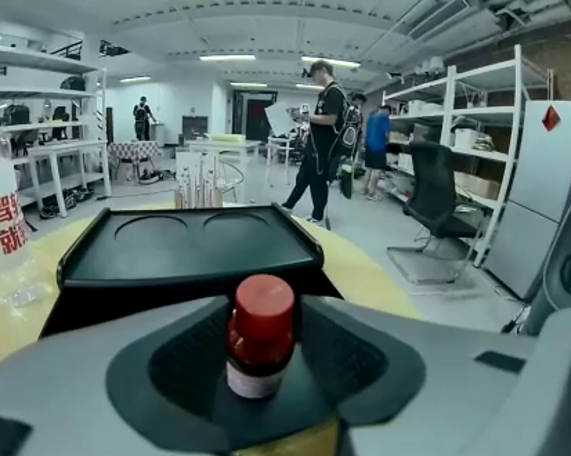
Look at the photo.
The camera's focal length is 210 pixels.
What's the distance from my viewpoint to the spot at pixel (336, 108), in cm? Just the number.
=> 157
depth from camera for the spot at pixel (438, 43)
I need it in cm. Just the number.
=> 217
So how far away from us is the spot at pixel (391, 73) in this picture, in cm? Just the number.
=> 307
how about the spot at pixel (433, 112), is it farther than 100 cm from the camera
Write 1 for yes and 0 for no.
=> 1
